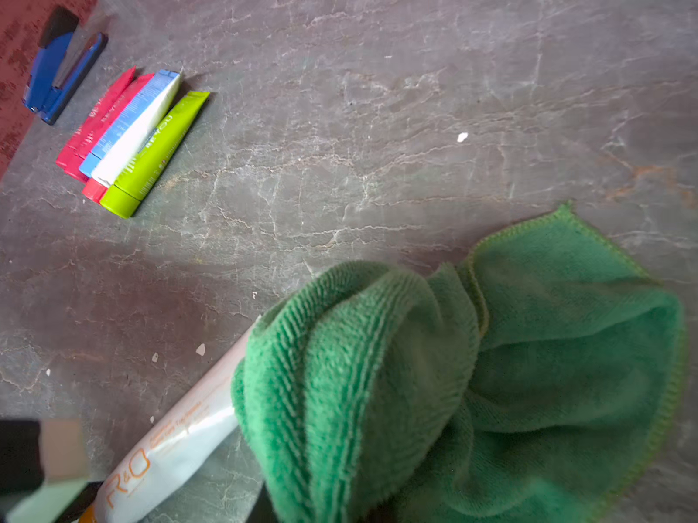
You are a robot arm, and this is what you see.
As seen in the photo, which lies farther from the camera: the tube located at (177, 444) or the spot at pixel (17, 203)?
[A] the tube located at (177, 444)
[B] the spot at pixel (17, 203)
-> B
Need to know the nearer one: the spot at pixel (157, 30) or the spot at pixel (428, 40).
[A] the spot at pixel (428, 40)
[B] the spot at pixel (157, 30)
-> A
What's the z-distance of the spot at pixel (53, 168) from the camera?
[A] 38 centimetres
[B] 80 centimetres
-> A
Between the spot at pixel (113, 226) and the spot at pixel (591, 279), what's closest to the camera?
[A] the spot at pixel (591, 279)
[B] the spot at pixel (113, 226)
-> A
